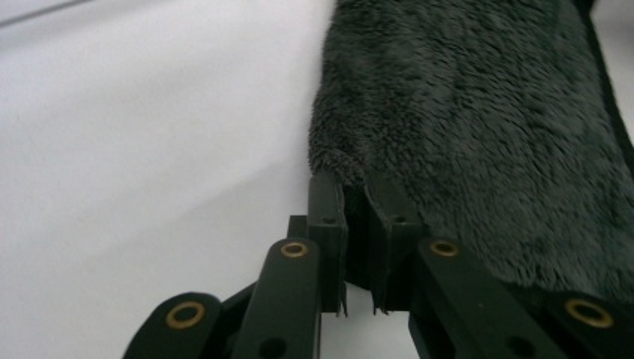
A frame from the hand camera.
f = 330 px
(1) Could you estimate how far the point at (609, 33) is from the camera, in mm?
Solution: About 212 millimetres.
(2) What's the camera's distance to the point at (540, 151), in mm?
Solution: About 132 millimetres.
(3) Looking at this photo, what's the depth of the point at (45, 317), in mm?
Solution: About 100 millimetres.
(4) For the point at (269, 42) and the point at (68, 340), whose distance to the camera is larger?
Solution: The point at (269, 42).
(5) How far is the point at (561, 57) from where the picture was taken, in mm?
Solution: About 166 millimetres.
